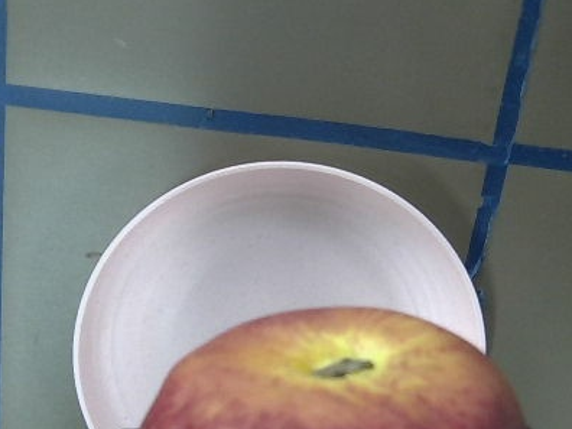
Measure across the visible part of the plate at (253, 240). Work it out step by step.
Actual size ≈ 17.4 cm
Edges: (74, 334), (443, 235)
Size in pixels = √((443 − 74)² + (334 − 235)²) = 382 px
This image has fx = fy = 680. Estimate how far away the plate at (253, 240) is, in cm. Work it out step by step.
Distance = focal length × actual size ÷ size in pixels = 680 × 17.4 ÷ 382 = 31.0 cm
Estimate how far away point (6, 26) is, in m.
0.304
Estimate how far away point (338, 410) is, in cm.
11.6
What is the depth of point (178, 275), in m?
0.328
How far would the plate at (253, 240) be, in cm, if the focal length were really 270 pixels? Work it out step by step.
Distance = focal length × actual size ÷ size in pixels = 270 × 17.4 ÷ 382 = 12.3 cm
